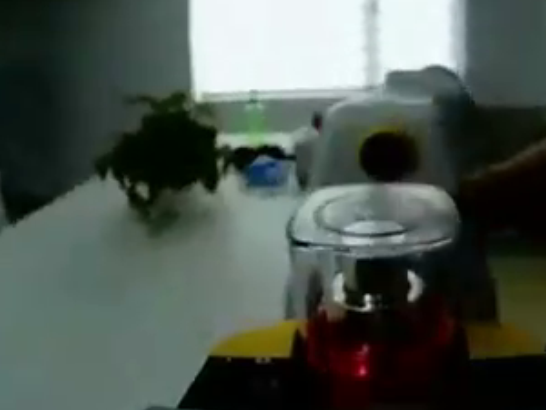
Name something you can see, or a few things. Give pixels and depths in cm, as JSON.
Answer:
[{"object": "potted plant", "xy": [164, 153], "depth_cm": 98.7}]

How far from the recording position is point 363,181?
0.174m

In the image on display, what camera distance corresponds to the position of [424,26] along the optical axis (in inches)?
78.82

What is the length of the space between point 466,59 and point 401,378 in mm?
2403

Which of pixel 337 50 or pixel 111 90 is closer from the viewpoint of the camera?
pixel 337 50

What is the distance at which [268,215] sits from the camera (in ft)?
3.521

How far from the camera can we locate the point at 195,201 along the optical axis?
1.213 m

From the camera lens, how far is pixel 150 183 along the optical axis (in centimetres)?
99.7

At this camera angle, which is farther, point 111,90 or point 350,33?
point 111,90

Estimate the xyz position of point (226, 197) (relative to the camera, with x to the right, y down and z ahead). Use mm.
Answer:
(-148, -21, 1232)

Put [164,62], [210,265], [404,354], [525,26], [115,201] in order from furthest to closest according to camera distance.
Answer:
[164,62] > [525,26] > [115,201] > [210,265] > [404,354]

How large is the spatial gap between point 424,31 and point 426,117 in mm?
2258

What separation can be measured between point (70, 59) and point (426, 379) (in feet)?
10.718

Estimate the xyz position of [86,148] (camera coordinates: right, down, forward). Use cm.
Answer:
(-155.2, -38.6, 289.6)

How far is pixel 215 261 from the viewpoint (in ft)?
2.846

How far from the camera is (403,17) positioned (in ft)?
6.614

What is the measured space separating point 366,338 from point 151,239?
0.965m

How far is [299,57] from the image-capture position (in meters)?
2.278
